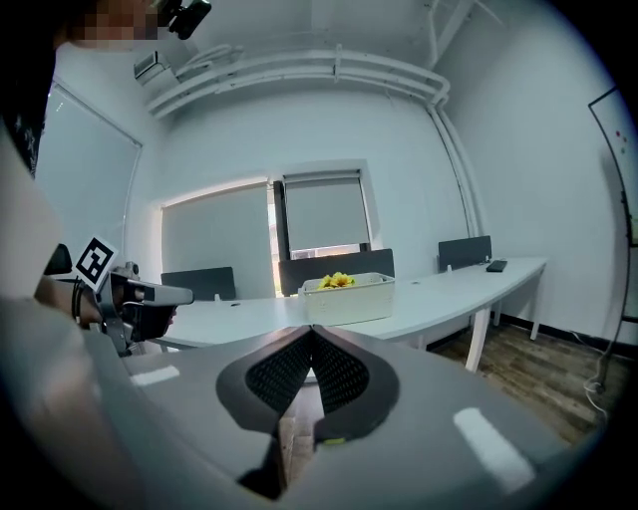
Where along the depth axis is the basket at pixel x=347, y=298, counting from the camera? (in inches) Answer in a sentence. In camera coordinates, the basket at pixel x=347, y=298 has a depth of 19.8 inches.
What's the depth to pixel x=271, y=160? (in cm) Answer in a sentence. Pixel x=271, y=160 is at a depth of 108.1 centimetres.
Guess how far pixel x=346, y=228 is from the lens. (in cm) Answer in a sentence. Pixel x=346, y=228 has a depth from the camera of 126.5 centimetres.
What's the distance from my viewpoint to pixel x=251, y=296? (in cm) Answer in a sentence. Pixel x=251, y=296 is at a depth of 115.1 centimetres.
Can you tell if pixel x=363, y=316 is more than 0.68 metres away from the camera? no
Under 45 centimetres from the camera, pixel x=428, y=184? no
